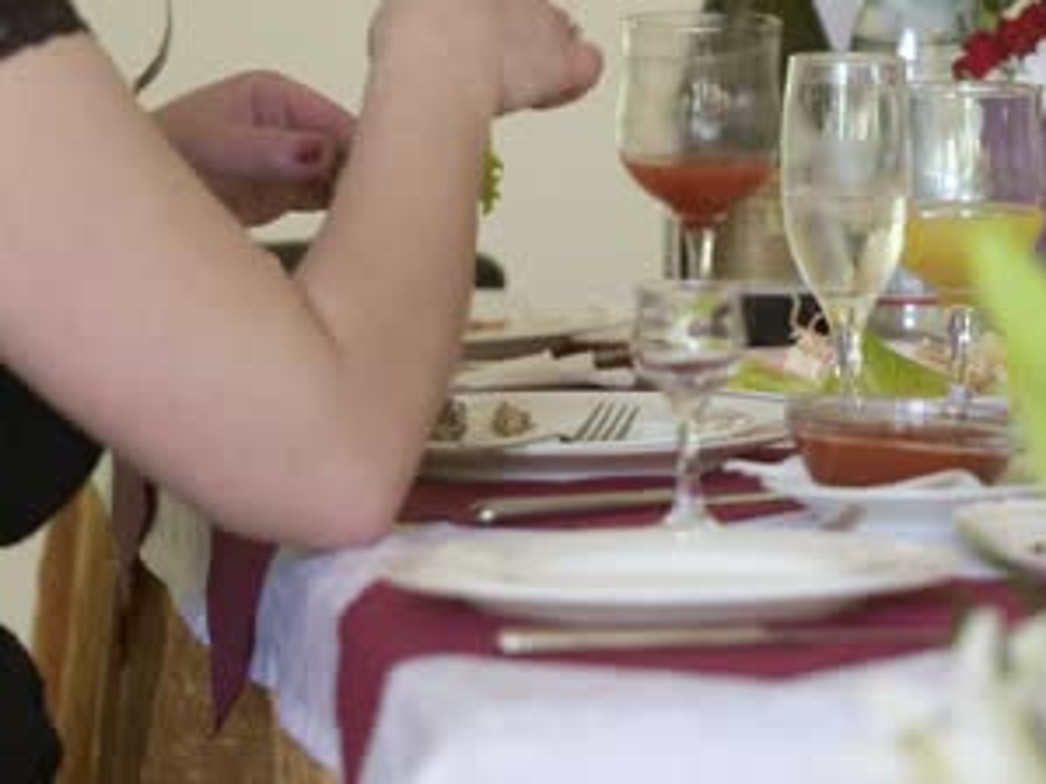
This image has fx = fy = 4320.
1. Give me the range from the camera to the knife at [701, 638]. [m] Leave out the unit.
1.82
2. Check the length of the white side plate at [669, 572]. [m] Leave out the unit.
0.25
